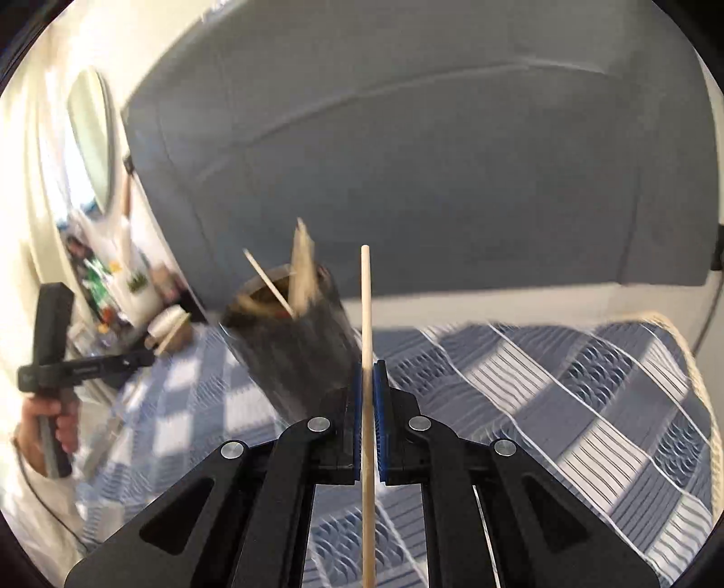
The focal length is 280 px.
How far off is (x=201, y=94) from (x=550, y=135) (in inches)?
21.07

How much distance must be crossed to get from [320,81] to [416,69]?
0.126 metres

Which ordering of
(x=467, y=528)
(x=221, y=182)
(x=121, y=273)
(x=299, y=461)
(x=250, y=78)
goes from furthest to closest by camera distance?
(x=121, y=273) → (x=221, y=182) → (x=250, y=78) → (x=299, y=461) → (x=467, y=528)

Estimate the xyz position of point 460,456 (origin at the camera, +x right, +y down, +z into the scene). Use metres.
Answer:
(0.025, 0.040, 0.061)

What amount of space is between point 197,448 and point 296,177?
0.411m

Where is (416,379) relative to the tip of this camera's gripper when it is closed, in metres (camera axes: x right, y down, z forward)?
(0.063, 0.054, 0.181)

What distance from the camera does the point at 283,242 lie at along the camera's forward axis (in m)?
0.458

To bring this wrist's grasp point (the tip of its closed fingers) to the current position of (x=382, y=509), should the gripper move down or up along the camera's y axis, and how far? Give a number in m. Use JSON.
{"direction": "down", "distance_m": 0.144}

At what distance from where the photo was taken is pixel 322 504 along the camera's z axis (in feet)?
0.685

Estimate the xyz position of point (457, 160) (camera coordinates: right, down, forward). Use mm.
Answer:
(118, -172, 297)

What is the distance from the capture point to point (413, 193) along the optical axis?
13.48 inches

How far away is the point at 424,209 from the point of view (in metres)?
0.350

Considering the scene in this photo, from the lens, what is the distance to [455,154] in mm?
294

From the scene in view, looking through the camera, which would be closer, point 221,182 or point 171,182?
point 221,182

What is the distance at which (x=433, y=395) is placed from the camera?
282mm

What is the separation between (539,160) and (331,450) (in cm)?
36.1

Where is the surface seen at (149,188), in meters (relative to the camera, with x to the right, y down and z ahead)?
(-0.515, -0.273, 0.492)

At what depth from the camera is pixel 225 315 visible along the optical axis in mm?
225

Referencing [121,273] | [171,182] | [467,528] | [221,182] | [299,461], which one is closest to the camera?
[467,528]

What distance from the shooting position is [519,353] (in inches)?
11.07

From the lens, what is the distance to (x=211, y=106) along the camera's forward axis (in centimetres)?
33.3

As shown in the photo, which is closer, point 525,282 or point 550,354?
point 550,354

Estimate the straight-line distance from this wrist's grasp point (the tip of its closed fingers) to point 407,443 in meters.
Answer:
0.057

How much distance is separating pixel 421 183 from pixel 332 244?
0.555 feet

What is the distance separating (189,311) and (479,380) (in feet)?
2.345

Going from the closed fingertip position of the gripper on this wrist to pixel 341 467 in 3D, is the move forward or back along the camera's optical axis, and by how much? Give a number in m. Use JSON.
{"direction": "back", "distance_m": 0.064}

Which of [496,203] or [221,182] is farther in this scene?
[221,182]
